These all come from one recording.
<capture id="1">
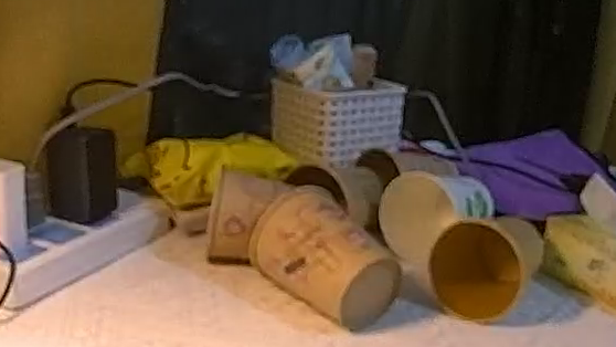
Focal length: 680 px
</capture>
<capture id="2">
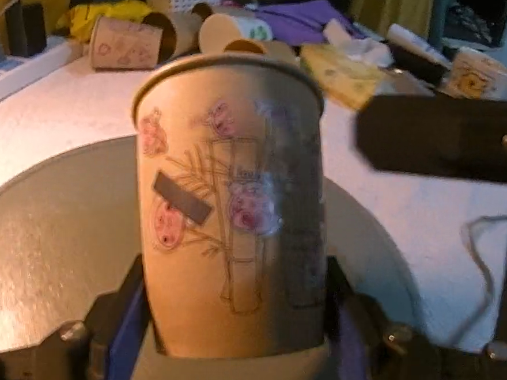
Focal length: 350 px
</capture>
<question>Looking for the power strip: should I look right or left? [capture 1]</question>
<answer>left</answer>
